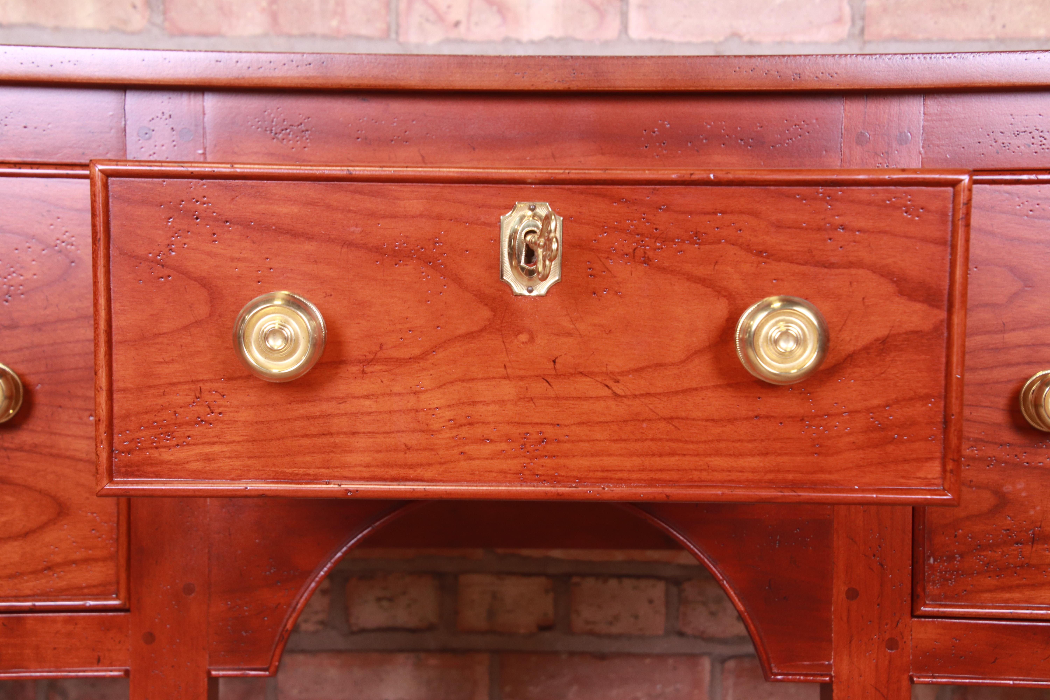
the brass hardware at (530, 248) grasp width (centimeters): 3
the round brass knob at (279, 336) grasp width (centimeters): 5
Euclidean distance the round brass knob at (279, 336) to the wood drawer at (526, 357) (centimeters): 13
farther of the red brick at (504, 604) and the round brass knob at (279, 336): red brick
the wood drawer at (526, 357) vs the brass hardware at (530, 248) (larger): wood drawer
